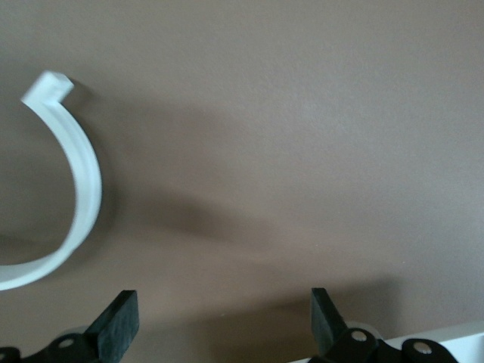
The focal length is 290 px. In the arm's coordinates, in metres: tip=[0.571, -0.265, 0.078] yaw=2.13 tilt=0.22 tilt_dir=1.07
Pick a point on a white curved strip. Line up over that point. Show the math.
White curved strip: pixel (82, 189)
Spot straight below the gripper: (220, 232)
Offset right in the image ~ -0.097 m
Offset up in the image ~ 0.047 m
Image right, in the arm's axes = (cos(yaw), sin(yaw)) = (cos(2.13), sin(2.13)) = (-0.531, 0.848)
Image up, in the arm's axes = (-sin(yaw), cos(yaw)) = (-0.848, -0.531)
Move = offset right * image right + offset up * image up = -0.097 * (-0.531, 0.848) + 0.047 * (-0.848, -0.531) = (0.012, -0.107) m
Goal = tip + move = (0.571, -0.265) + (0.012, -0.107) = (0.583, -0.372) m
Distance to move = sqrt(0.012**2 + (-0.107)**2) = 0.108 m
Lined up before the move (within 0.02 m)? 0.108 >= 0.02, so no
